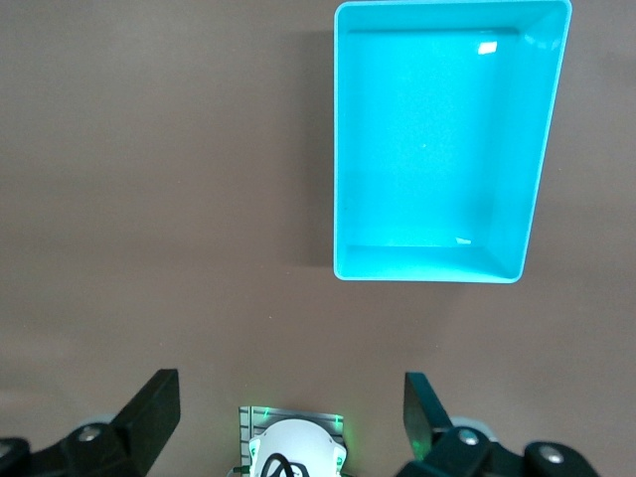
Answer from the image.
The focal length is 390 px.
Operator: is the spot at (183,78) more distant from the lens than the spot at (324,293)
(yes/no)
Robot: no
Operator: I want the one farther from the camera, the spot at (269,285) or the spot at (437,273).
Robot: The spot at (269,285) lies farther out.
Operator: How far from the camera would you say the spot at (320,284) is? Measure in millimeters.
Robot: It's about 626 mm away.
